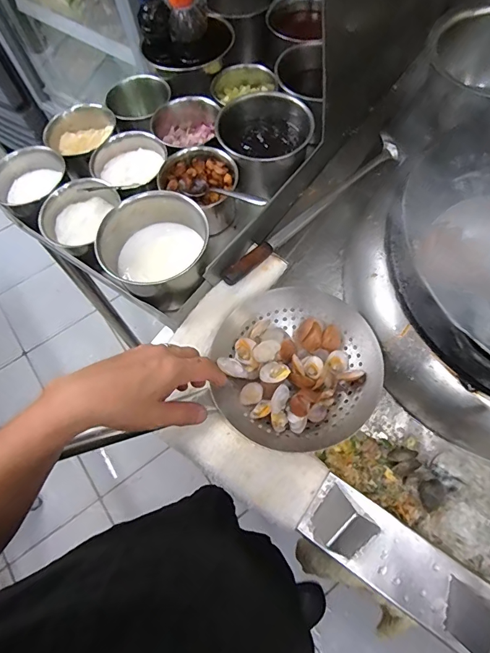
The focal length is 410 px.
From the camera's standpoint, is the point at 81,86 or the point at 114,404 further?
the point at 81,86

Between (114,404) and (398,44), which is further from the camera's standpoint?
(398,44)

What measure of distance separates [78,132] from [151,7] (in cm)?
24.3

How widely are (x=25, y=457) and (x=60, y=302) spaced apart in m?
1.48

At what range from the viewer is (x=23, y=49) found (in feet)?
4.26

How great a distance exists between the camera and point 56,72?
1.33 metres

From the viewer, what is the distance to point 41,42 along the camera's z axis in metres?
1.27

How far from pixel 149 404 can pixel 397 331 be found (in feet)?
1.15

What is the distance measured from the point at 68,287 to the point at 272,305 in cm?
132.4

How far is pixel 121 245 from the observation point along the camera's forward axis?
0.63 meters

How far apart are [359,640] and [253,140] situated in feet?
4.12

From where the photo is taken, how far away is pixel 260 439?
55.6 centimetres

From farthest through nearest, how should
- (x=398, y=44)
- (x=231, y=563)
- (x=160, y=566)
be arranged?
(x=398, y=44) → (x=231, y=563) → (x=160, y=566)

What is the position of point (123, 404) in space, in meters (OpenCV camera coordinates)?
(-0.107, 0.069, 0.368)

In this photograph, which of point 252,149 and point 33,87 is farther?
point 33,87

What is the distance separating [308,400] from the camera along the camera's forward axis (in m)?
0.55

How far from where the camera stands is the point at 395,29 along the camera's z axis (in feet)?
2.40

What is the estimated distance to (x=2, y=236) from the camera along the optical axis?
1.73 meters

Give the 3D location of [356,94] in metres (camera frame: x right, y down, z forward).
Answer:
(0.213, -0.442, 0.771)

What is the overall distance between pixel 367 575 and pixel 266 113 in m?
0.69

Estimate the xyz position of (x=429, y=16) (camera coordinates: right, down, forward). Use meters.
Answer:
(0.337, -0.566, 0.731)

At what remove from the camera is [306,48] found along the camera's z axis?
72.3 cm

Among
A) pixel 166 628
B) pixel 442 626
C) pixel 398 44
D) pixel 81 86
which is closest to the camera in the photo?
pixel 166 628
